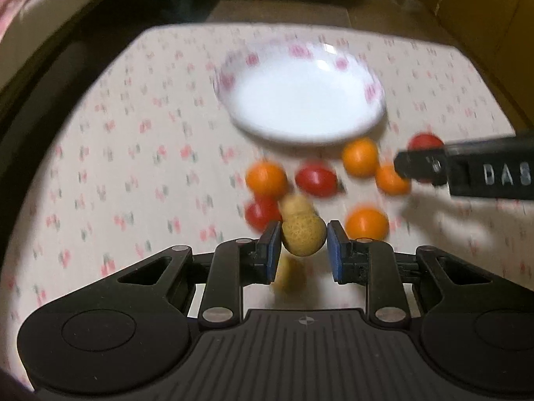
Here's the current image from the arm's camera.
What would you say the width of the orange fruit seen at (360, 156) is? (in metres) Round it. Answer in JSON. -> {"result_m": 0.03}
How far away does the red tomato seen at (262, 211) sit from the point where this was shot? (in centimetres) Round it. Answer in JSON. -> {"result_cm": 22}
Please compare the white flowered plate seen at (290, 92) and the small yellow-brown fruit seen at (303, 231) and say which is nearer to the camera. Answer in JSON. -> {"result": "small yellow-brown fruit"}
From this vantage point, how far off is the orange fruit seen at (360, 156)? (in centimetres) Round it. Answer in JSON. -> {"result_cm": 26}
